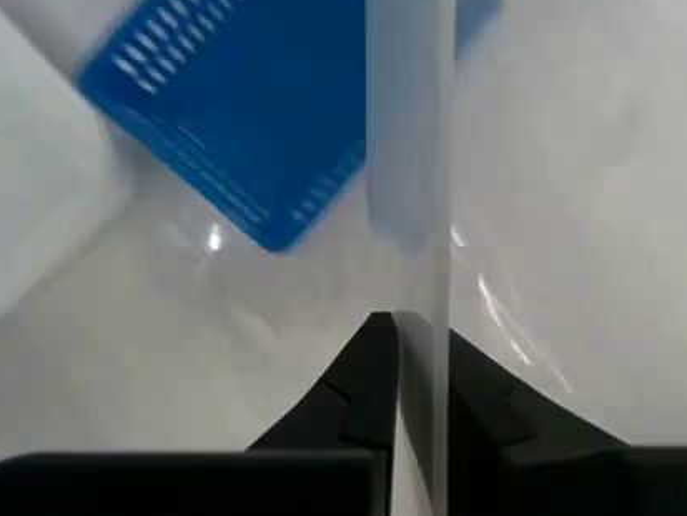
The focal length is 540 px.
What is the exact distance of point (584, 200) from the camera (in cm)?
29.5

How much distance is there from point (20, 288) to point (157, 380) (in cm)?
8.2

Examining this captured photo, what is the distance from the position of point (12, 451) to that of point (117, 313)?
0.287 ft

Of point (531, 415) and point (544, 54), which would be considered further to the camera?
point (544, 54)

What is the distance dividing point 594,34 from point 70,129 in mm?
281

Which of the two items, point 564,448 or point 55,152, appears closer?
point 564,448

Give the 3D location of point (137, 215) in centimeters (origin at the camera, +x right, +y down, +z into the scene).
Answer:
(-10.5, -2.2, 28.0)

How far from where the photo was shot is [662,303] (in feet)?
0.984

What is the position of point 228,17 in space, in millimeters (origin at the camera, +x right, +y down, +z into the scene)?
(-51, -107, 240)

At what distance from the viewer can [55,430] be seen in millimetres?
281

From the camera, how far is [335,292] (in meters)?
0.288

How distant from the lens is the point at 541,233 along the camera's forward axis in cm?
29.4

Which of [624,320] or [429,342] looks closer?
[429,342]

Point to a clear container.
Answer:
[405,152]

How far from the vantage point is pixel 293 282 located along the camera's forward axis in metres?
0.286

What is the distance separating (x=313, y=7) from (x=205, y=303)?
15.8cm

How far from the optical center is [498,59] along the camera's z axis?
28.8 cm

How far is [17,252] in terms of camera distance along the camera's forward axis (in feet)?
0.901
